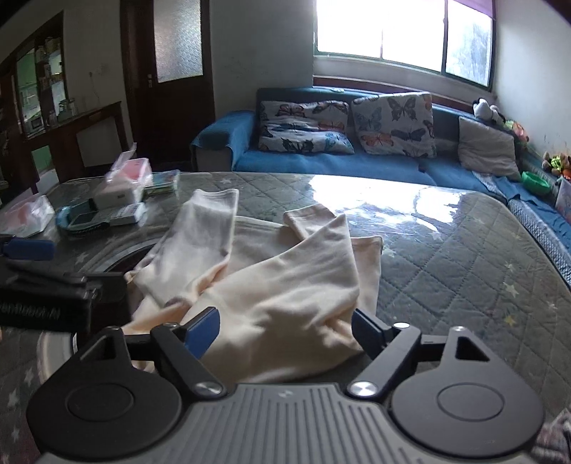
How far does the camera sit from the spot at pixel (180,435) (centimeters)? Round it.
4 centimetres

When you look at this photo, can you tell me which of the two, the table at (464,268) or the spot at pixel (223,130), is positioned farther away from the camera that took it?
The spot at pixel (223,130)

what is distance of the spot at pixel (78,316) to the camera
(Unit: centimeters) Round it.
9 centimetres

